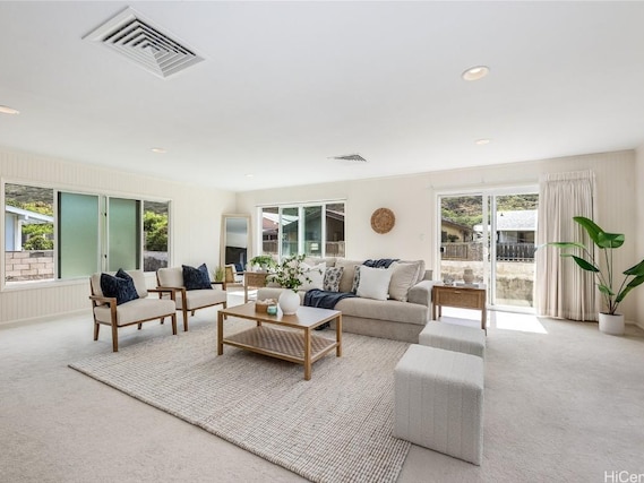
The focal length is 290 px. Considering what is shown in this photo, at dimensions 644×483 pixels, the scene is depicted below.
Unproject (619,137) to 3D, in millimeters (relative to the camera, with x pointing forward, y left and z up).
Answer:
(3448, -3663, 1281)

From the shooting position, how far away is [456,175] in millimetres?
5051

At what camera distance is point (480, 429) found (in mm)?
1566

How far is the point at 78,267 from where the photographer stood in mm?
5039

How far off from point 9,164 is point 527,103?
6.43 metres

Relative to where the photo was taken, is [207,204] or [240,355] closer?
[240,355]

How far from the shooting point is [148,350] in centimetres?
331

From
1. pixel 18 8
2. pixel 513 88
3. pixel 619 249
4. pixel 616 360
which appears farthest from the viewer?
pixel 619 249

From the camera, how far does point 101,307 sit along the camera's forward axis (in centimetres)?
358

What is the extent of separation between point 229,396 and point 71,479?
3.06ft

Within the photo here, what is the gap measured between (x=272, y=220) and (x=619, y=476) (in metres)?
6.86

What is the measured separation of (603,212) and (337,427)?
15.9 ft

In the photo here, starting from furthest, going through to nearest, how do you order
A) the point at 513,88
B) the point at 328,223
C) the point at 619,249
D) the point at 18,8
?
1. the point at 328,223
2. the point at 619,249
3. the point at 513,88
4. the point at 18,8

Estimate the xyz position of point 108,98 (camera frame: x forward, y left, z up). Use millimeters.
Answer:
(2649, 1854, 1242)

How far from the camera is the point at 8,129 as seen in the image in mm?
3455

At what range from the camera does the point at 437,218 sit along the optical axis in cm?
525

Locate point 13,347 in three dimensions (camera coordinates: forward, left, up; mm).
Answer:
(3464, 3454, -1192)

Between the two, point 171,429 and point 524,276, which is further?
point 524,276

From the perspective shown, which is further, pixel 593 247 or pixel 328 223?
pixel 328 223

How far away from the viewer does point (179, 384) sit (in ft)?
8.28

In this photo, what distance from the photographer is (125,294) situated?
11.9 ft

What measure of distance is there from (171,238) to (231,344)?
4.05m

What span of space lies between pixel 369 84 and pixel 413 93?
412 mm
